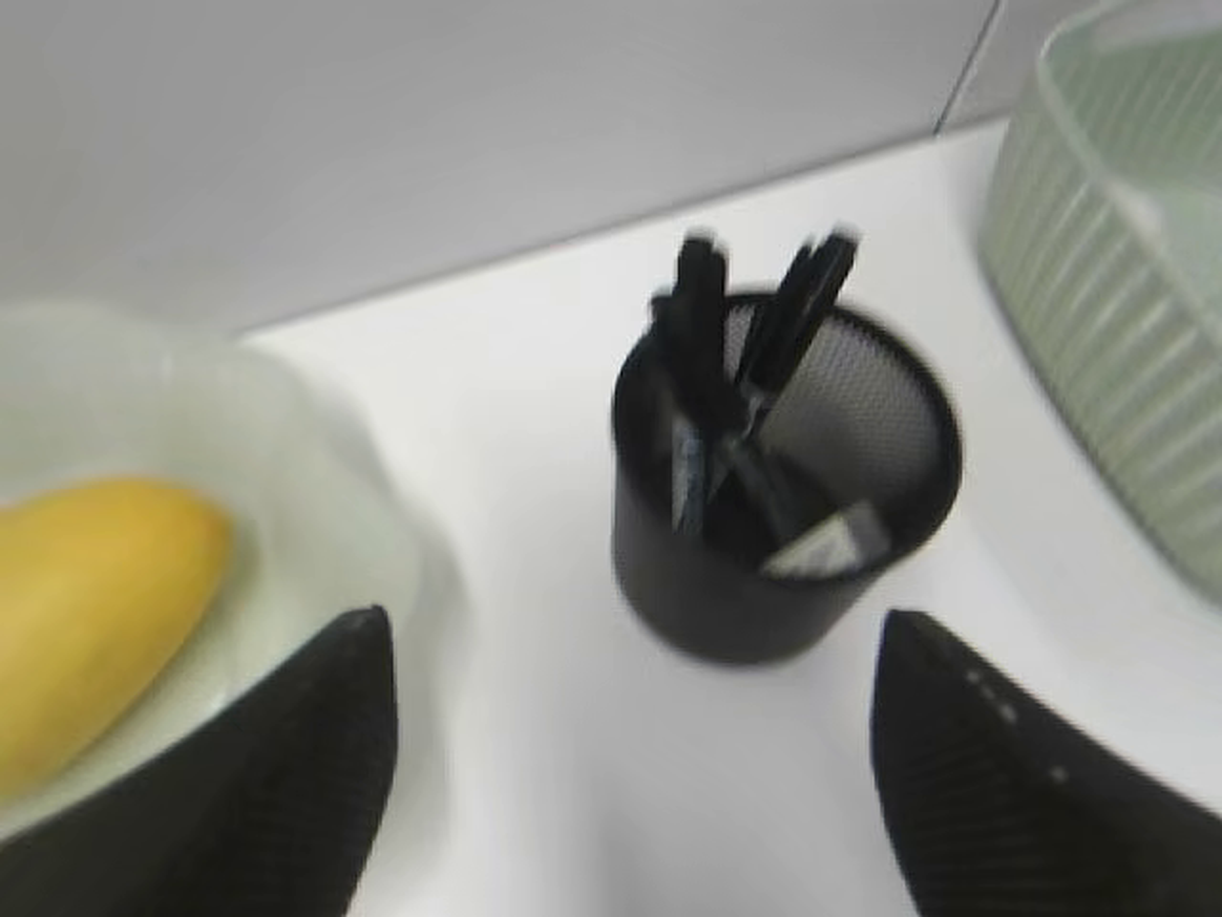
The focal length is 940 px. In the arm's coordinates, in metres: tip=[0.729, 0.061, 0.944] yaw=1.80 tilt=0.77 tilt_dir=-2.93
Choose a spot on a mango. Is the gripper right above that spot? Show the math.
Mango: pixel (111, 562)
Where the gripper would land: (610, 775)
Offset right in the image ≈ -0.129 m
Offset up in the image ≈ 0.047 m
Image right, in the arm's axes = (cos(yaw), sin(yaw)) = (cos(1.80), sin(1.80)) = (-0.227, 0.974)
Image up, in the arm's axes = (-sin(yaw), cos(yaw)) = (-0.974, -0.227)
Move = offset right × image right + offset up × image up = -0.129 × (-0.227, 0.974) + 0.047 × (-0.974, -0.227) = (-0.016, -0.136) m
Target = tip + move = (0.729, 0.061) + (-0.016, -0.136) = (0.713, -0.075) m
Length of the move = √((-0.016)² + (-0.136)²) = 0.137 m
Lined up (within 0.02 m)? 0.137 ≥ 0.02, so no
